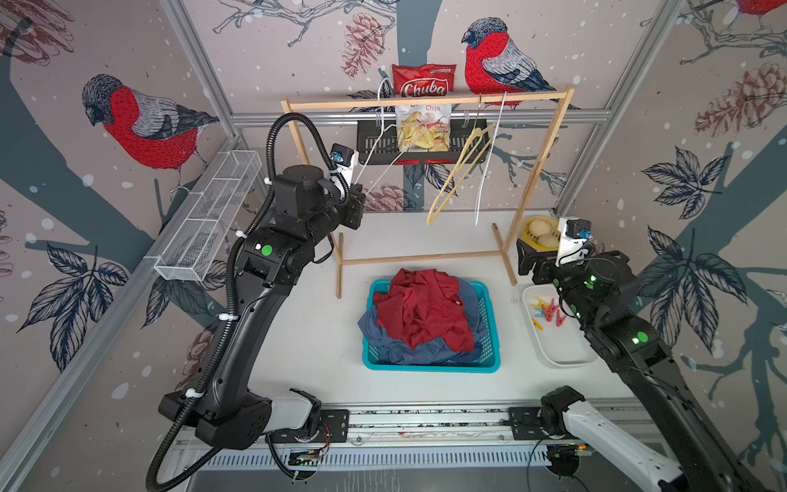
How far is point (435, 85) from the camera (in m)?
0.856
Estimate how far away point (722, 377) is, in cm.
65.4
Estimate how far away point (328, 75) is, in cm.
87.8
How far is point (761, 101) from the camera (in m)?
0.566
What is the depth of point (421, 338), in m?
0.791
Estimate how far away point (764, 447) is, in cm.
57.9
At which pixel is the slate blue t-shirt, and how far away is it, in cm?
(389, 347), 80.0 cm
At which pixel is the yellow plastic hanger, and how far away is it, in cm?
(435, 216), 71.0 cm
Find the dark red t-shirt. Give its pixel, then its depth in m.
(418, 305), 0.698 m
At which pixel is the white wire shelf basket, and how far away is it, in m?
(187, 257), 0.708 m
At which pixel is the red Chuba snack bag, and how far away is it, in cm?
(426, 80), 85.9 cm
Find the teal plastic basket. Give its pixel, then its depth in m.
(490, 357), 0.782 m
